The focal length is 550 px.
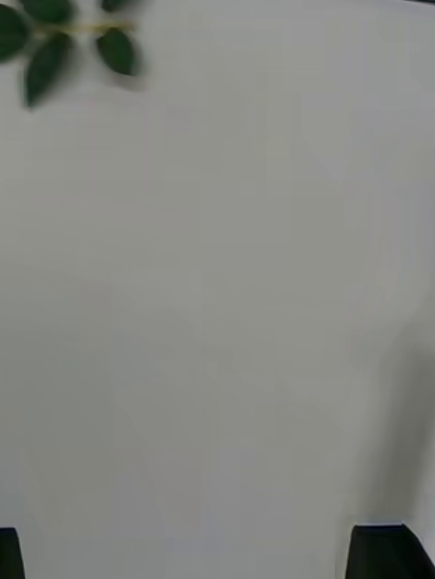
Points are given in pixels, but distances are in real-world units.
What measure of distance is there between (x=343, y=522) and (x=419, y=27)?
1.004 ft

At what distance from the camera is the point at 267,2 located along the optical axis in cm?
36.1

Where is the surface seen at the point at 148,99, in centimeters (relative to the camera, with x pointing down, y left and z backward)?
(-12.7, 4.6, -35.9)

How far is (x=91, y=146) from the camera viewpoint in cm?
35.8

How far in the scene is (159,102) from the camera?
358 mm

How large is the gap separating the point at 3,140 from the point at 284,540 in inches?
12.27

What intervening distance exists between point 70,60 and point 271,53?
13.8 centimetres

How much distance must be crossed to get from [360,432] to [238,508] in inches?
3.29

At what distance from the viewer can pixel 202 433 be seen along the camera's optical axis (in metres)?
0.330

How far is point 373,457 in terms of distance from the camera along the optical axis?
321 mm

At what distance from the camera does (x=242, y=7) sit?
0.362 meters

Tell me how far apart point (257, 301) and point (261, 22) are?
0.186 m

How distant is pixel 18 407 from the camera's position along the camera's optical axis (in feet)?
1.114

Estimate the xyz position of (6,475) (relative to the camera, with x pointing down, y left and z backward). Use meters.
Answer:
(0.117, 0.132, -0.335)

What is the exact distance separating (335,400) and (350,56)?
0.217 metres

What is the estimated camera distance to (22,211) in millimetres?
356

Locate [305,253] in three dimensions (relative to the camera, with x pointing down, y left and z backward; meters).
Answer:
(-0.022, -0.053, -0.339)

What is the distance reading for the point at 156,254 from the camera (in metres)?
0.345
